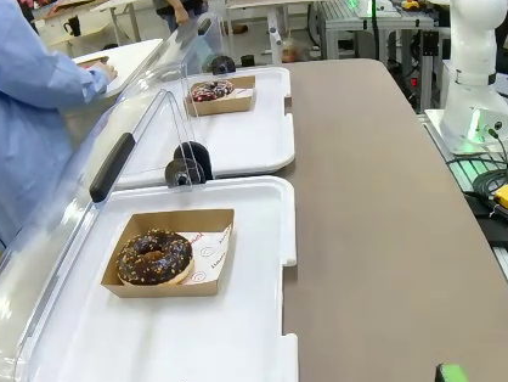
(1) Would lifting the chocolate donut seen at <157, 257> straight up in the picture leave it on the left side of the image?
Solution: yes
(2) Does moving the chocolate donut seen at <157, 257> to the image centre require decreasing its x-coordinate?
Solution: no
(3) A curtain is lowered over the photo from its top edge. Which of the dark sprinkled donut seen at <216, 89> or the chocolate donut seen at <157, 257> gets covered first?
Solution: the dark sprinkled donut
